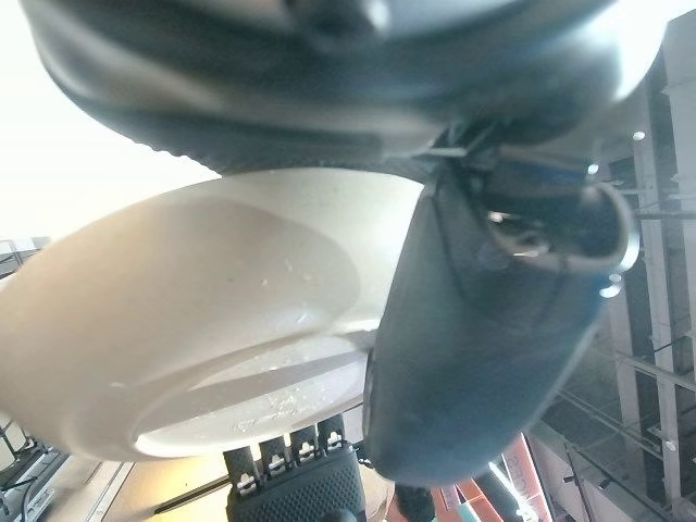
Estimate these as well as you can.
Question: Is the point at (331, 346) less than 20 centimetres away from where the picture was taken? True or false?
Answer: true

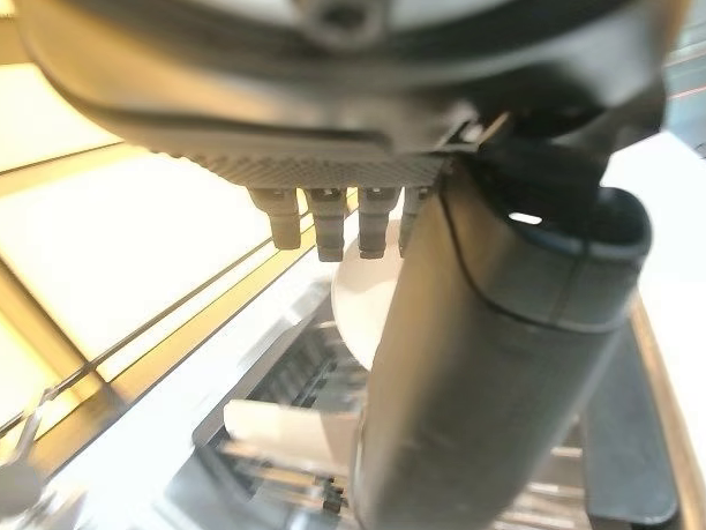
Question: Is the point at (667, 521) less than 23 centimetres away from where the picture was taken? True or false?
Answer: true

